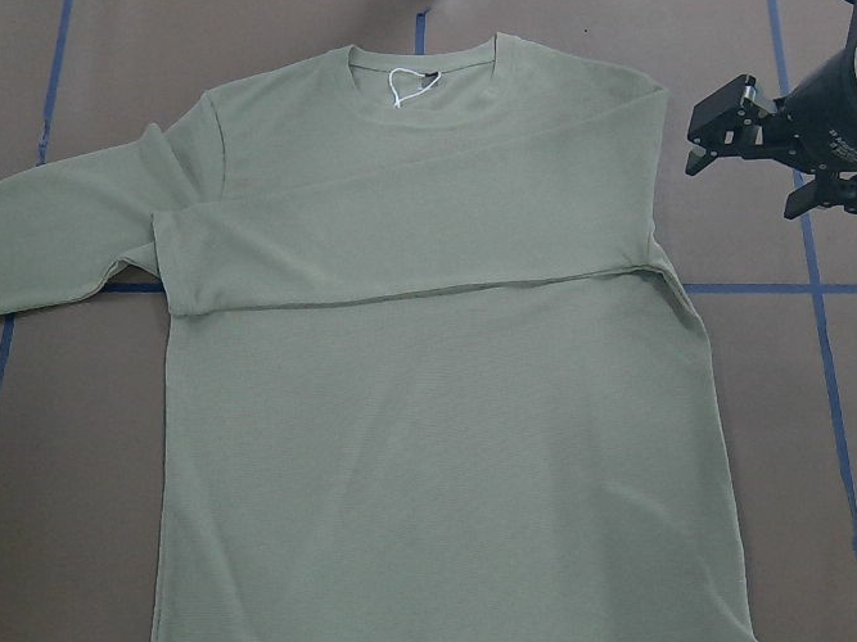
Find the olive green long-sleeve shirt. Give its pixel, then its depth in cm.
(434, 426), 85.0 cm
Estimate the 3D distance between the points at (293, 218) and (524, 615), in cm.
45.8
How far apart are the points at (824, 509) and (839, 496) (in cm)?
2.0
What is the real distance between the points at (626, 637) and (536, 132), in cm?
52.9
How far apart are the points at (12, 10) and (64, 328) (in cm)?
41.6
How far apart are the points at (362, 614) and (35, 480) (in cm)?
32.7
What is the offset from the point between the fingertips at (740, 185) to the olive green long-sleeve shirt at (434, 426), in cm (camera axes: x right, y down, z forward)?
-24.6, 19.8, 13.0
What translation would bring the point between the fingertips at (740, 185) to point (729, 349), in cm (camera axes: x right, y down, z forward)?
4.3, 12.4, 16.2
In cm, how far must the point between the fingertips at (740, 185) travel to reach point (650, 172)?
22.4
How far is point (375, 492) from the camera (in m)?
0.822
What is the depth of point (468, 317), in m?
0.882
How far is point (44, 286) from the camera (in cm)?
89.2
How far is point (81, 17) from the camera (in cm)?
101.0
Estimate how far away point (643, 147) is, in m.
0.941
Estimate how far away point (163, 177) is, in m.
0.931
